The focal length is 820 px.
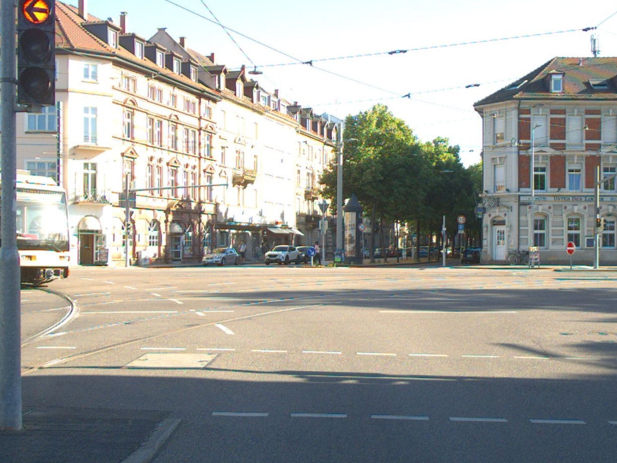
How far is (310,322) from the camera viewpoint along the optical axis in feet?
47.4

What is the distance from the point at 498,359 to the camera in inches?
411

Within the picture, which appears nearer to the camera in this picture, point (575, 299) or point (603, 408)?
point (603, 408)

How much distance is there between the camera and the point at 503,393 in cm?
807

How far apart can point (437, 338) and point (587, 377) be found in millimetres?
3507

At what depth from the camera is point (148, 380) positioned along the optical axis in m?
8.34

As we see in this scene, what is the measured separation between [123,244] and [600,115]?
35789 millimetres

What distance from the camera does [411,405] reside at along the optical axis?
7512mm

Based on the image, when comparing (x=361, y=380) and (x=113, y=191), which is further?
(x=113, y=191)

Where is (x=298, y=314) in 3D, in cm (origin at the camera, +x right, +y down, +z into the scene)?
(-20, 154, 1577)

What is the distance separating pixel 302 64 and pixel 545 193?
40813mm

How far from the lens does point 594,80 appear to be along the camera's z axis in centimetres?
5868

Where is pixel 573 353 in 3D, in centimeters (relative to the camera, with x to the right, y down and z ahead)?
(364, 160, 1105)

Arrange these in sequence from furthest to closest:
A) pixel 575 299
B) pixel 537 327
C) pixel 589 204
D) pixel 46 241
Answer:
pixel 589 204
pixel 46 241
pixel 575 299
pixel 537 327

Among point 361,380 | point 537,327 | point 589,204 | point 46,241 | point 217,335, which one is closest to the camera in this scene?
point 361,380

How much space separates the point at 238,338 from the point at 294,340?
0.81m

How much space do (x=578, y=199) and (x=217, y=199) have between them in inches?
1348

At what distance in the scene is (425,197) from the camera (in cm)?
7540

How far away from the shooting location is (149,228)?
65.4m

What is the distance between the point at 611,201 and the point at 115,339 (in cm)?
5137

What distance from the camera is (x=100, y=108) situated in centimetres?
5915

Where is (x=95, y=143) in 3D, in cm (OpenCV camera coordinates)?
(-1512, -593, 5895)

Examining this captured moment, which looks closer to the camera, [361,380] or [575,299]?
[361,380]
